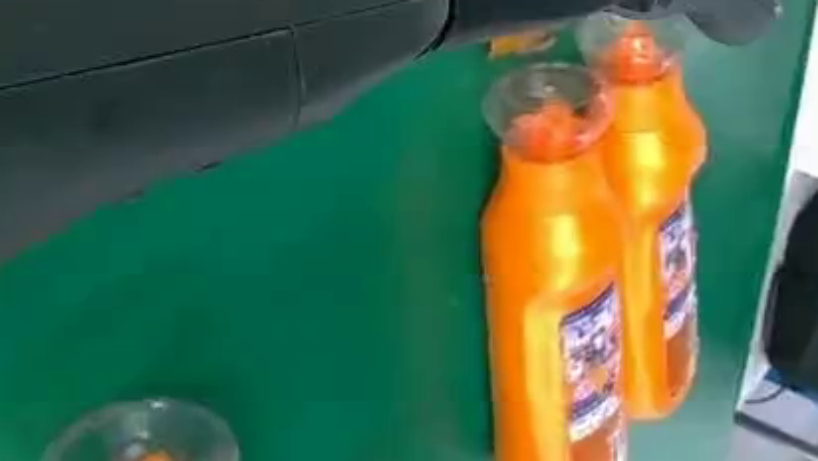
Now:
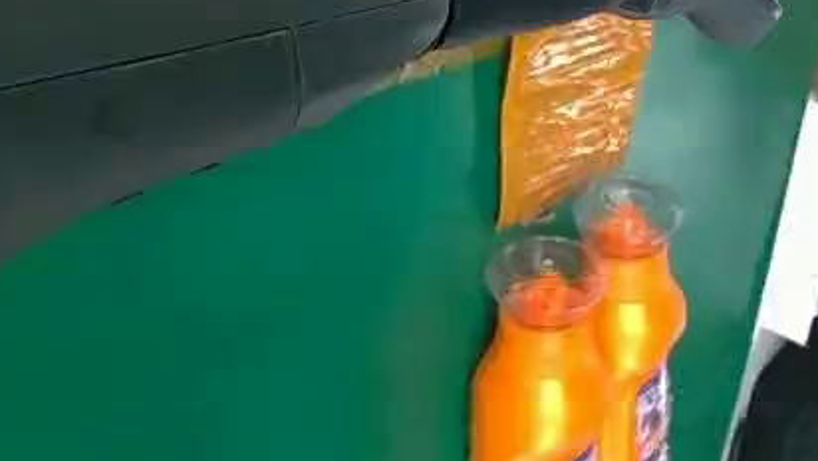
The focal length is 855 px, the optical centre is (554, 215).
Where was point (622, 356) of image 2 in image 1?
[638, 190]
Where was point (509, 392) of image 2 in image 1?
[519, 231]
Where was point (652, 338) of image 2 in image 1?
[670, 170]
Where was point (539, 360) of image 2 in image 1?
[547, 195]
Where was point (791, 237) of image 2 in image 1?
out of view
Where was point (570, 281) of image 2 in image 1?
[575, 107]
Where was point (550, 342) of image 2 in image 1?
[558, 175]
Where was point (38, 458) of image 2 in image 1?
[1, 310]
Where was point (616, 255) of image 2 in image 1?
[625, 80]
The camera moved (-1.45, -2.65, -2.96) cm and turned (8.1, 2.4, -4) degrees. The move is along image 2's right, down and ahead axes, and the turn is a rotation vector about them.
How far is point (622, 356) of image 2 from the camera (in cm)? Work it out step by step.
Same point in image 1: (638, 190)
Lens distortion: small
With the camera's turn undone = (638, 190) rotated by (-8.1, -2.4, 4) degrees = (600, 316)
Parallax in y = 316 − 356 = -40 px
Pixels from centre = 316 − 215 = 101 px
Depth = (focal length × move down − pixels from centre × move ahead) / parallax = (855 × (-2.65) − 101 × (-2.96)) / (-40) = (-2265.75 − (-298.96)) / (-40) = -1966.79 / (-40) = 49.2 cm
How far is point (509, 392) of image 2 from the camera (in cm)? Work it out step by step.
Same point in image 1: (519, 231)
Lens distortion: small
With the camera's turn undone = (519, 231) rotated by (-8.1, -2.4, 4) degrees = (477, 349)
Parallax in y = 349 − 392 = -43 px
Pixels from centre = 349 − 215 = 134 px
Depth = (focal length × move down − pixels from centre × move ahead) / parallax = (855 × (-2.65) − 134 × (-2.96)) / (-43) = (-2265.75 − (-396.64)) / (-43) = -1869.11 / (-43) = 43.5 cm
